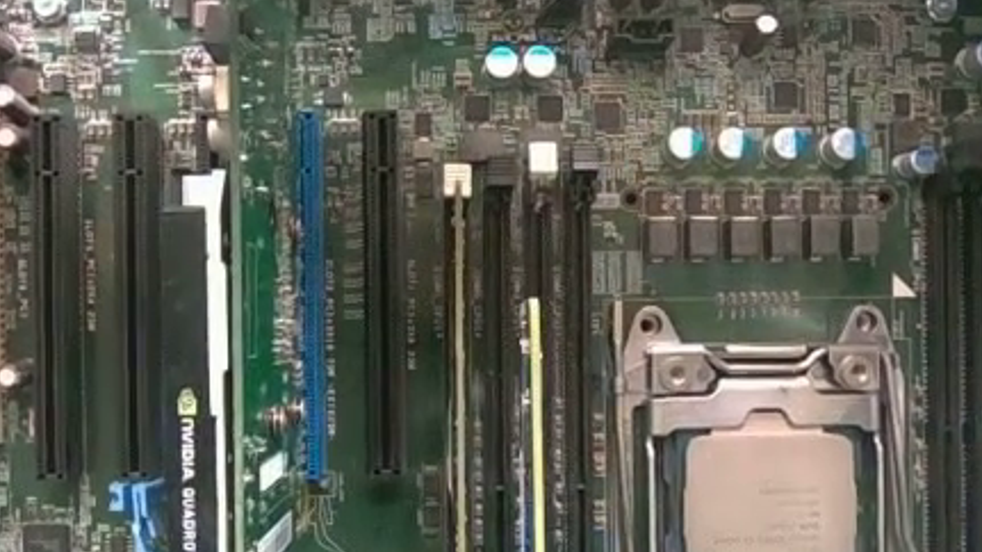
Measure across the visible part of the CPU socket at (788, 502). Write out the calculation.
True span ≈ 7.6 cm
Edges: (613, 508), (906, 498)
Span in the image = √((906 − 613)² + (508 − 498)²) = 293 px
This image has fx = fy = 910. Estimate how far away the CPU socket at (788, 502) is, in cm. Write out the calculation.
Depth = focal length × true span ÷ span in the image = 910 × 7.6 ÷ 293 = 23.6 cm
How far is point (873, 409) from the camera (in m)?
0.227
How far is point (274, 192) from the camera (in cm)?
18.5
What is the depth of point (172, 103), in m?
0.229
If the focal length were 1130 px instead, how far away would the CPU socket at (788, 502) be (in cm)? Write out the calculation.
Depth = focal length × true span ÷ span in the image = 1130 × 7.6 ÷ 293 = 29.3 cm
